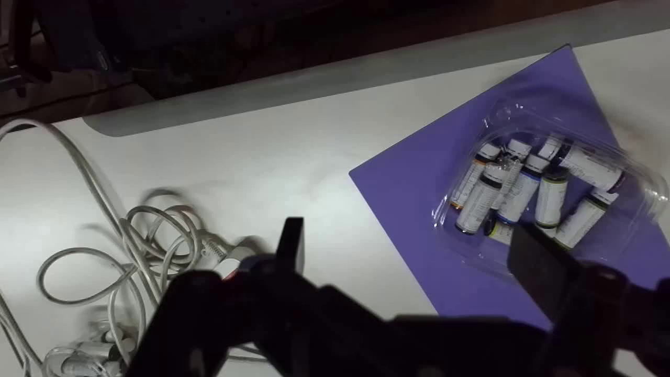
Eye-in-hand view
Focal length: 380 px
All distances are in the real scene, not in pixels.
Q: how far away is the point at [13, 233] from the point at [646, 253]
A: 848 millimetres
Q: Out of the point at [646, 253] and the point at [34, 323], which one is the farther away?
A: the point at [34, 323]
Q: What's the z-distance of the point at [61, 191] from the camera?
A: 547 millimetres
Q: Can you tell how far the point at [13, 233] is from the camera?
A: 587 millimetres
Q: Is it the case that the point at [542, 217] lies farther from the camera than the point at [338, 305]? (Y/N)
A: Y
